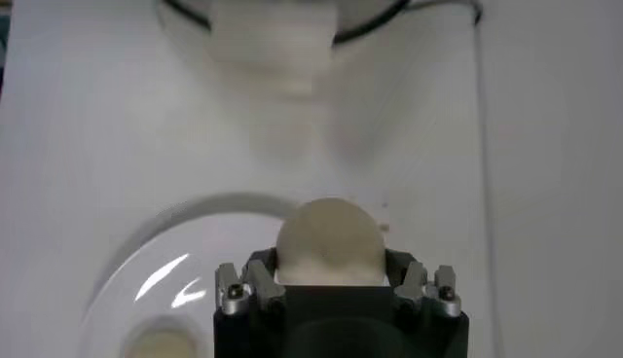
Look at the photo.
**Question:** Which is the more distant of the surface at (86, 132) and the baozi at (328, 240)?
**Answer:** the surface at (86, 132)

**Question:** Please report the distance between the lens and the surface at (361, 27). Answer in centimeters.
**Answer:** approx. 46.2 cm

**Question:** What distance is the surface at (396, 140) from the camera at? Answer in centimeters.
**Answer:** approx. 45.1 cm

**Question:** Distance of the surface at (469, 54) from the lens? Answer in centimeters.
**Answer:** approx. 49.0 cm

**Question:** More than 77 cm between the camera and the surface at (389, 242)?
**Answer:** no

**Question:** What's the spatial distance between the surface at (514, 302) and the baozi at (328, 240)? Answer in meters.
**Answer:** approx. 0.318 m

